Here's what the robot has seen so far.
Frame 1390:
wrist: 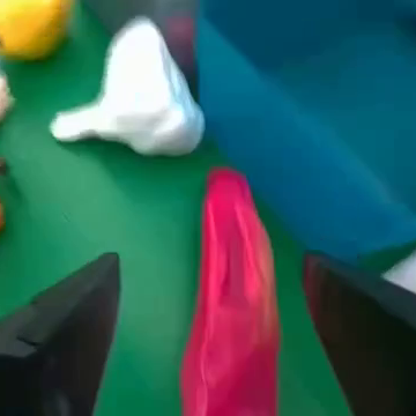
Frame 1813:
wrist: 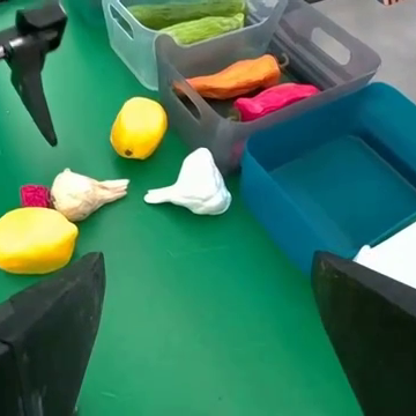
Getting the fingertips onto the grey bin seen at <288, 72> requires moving 134 mm to the right, 49 mm up and 404 mm forward.
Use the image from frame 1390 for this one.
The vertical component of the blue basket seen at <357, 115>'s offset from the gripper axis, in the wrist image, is 27 mm up.
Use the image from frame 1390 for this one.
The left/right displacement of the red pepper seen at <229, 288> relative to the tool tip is 9 mm to the right.
